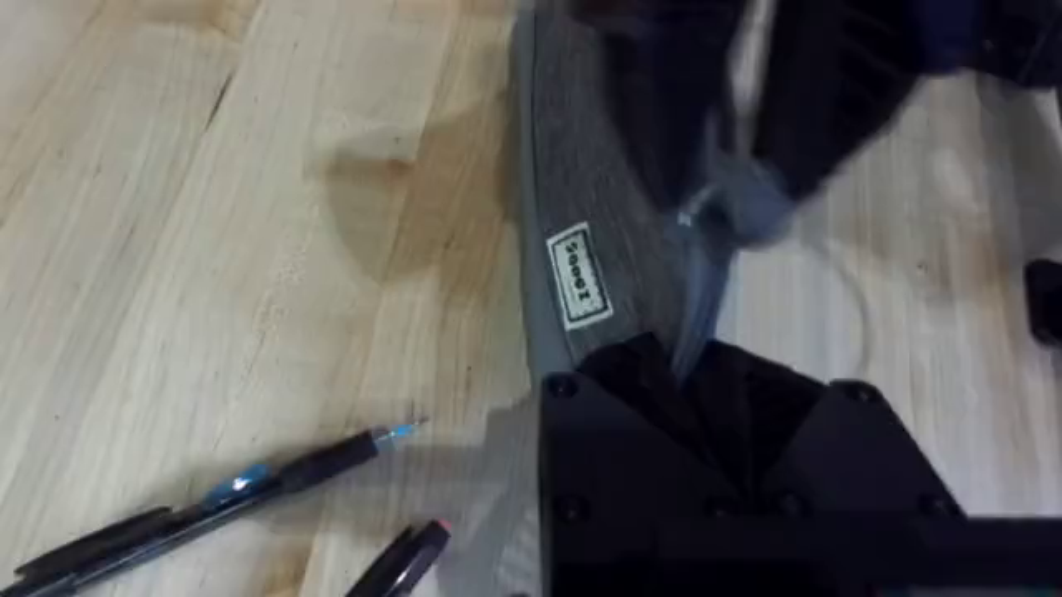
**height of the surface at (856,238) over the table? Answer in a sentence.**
Its height is 0.000m.

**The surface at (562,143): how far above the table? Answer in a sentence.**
It's 0.065m up.

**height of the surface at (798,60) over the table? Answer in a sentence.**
Its height is 0.135m.

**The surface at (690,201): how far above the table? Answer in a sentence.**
Its height is 0.109m.

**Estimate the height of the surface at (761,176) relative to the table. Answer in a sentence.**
It's 0.112m up.

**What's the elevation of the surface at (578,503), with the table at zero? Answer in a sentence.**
It's 0.144m up.

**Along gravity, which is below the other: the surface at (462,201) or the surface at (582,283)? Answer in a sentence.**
It's the surface at (462,201).

